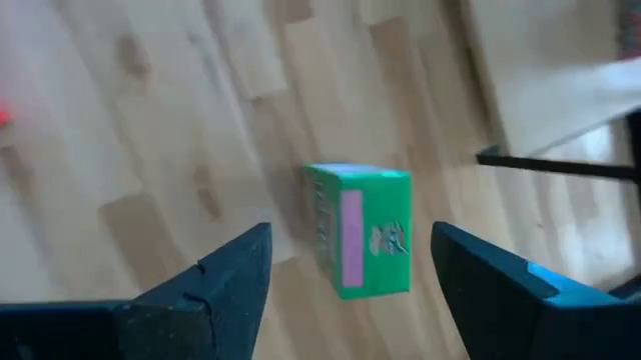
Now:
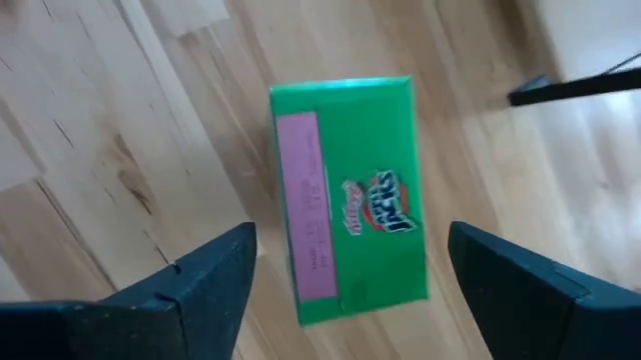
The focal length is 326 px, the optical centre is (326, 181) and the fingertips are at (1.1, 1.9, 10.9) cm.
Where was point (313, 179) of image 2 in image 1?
[357, 224]
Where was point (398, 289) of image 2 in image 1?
[394, 284]
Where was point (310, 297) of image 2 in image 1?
[349, 285]
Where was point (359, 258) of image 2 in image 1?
[376, 267]
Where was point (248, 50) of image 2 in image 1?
[298, 113]
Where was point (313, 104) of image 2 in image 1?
[361, 185]
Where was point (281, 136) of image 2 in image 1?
[343, 201]
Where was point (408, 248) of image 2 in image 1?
[401, 263]
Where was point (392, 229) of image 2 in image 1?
[394, 252]
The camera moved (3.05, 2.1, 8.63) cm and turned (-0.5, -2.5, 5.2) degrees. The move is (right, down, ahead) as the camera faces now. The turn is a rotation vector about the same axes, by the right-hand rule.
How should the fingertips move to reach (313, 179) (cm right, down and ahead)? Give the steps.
Same point in image 1: (357, 224)
Lens distortion: small
Corrected for the turn = (357, 224) rotated by (0.5, 2.5, -5.2) degrees = (375, 218)
Shift in x = 375 - 313 = 62 px
Pixels from centre = 375 - 326 = 49 px
Depth = (focal length * move right - pixels from centre * move ahead) / shift = (326 * 3.05 - 49 * 8.63) / 62 = (994.3 - 422.87) / 62 = 571.43 / 62 = 9.2 cm
Right of the camera = (x - centre x) * depth / focal length = (313 - 326) * 9.2 / 326 = -0.4 cm
Down from the camera = (y - centre y) * depth / focal length = (179 - 181) * 9.2 / 326 = -0.1 cm
From the fingertips = (right, down, depth) - fingertips = (-0.4, -0.1, 9.2) - (1.1, 1.9, 10.9) = (-1.5, -2.0, -1.7) cm
Would closing now pinch that exact spot? no
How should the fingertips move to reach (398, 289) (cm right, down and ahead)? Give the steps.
Same point in image 1: (394, 284)
Lens distortion: small
Corrected for the turn = (394, 284) rotated by (0.5, 2.5, -5.2) degrees = (418, 275)
Shift in x = 418 - 398 = 20 px
Pixels from centre = 418 - 326 = 92 px
Depth = (focal length * move right - pixels from centre * move ahead) / shift = (326 * 3.05 - 92 * 8.63) / 20 = (994.3 - 793.96) / 20 = 200.34 / 20 = 10.0 cm
Right of the camera = (x - centre x) * depth / focal length = (398 - 326) * 10.0 / 326 = 2.2 cm
Down from the camera = (y - centre y) * depth / focal length = (289 - 181) * 10.0 / 326 = 3.3 cm
From the fingertips = (right, down, depth) - fingertips = (2.2, 3.3, 10.0) - (1.1, 1.9, 10.9) = (1.1, 1.4, -0.9) cm
Would closing now pinch that exact spot? maybe
